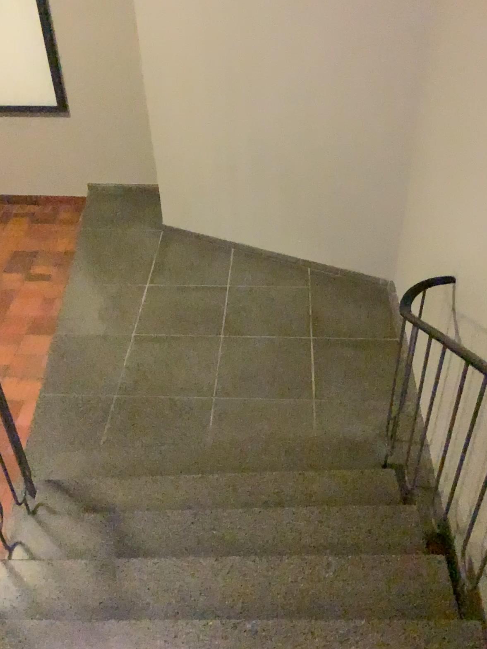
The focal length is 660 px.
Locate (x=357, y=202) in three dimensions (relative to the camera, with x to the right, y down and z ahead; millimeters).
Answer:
(754, -807, 4335)

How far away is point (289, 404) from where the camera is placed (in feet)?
12.5

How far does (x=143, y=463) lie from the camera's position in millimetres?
3331

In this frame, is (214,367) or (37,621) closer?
(37,621)

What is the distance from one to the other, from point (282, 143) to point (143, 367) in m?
1.71

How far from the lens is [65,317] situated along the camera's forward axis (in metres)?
4.49

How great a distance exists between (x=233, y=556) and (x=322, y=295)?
8.11 feet

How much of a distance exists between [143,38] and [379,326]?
2.45 m

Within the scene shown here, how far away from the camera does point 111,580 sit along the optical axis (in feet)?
7.52

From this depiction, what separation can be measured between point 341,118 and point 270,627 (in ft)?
9.89

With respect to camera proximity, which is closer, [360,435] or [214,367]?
[360,435]

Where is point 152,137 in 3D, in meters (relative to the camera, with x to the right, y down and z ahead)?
(-0.66, -1.36, 4.75)

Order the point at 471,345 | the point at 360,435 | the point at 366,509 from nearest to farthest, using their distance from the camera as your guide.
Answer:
the point at 471,345, the point at 366,509, the point at 360,435

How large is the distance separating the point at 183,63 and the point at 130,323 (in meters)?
1.75

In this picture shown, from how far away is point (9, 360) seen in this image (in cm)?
432

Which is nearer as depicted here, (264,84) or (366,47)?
(366,47)

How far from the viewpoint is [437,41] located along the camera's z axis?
3.21m

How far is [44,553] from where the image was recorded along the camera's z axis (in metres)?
2.48

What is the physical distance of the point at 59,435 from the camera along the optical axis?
3678mm

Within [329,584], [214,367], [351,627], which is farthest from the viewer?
[214,367]

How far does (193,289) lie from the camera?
4693mm

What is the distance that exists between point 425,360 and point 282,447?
0.87m

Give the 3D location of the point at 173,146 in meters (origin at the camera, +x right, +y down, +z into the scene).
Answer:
(-0.50, -1.29, 4.74)
